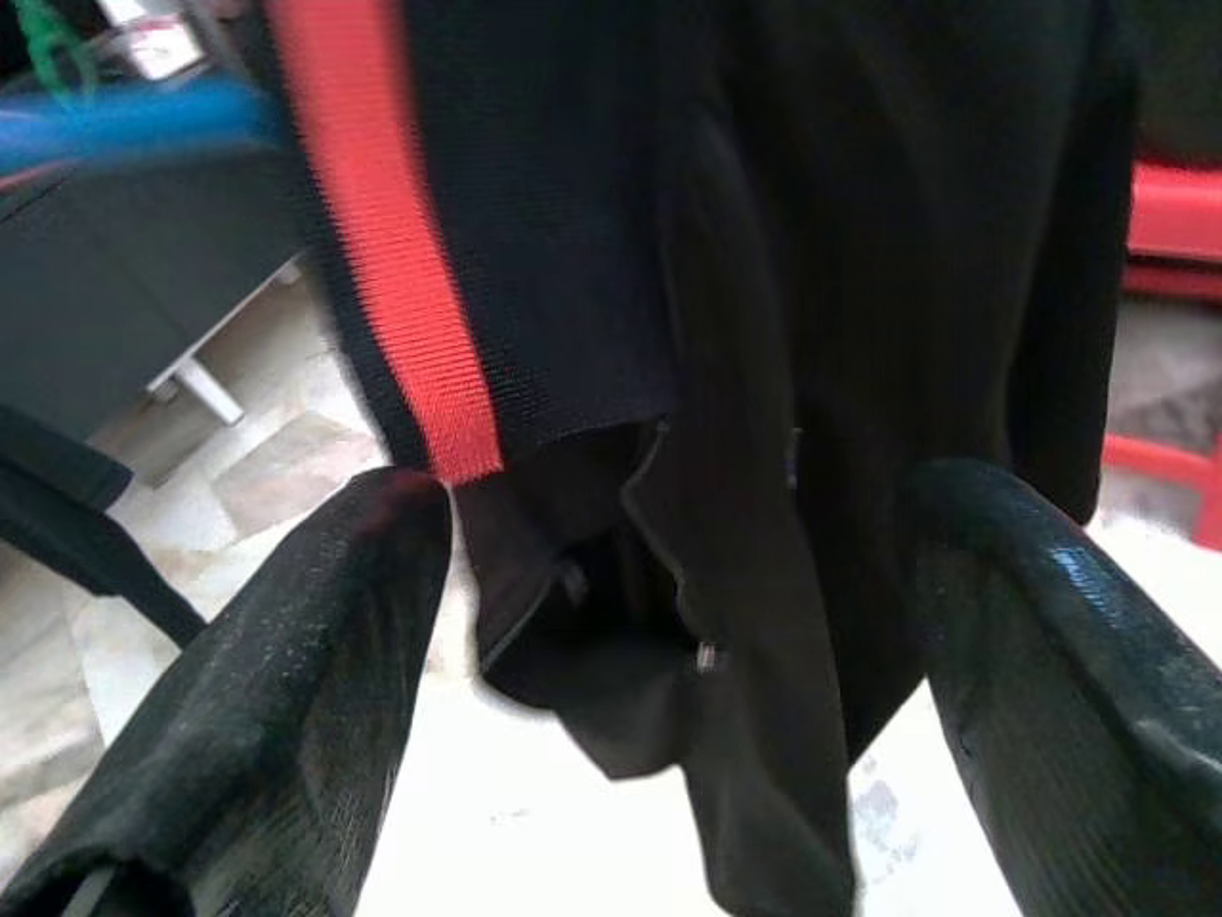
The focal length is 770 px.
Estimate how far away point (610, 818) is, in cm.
85.3
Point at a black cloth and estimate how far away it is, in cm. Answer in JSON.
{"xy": [281, 744], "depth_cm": 5.7}
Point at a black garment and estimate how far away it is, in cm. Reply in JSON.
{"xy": [62, 486], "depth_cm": 86.2}
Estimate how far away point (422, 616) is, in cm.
8.5
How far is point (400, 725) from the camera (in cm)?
7.7
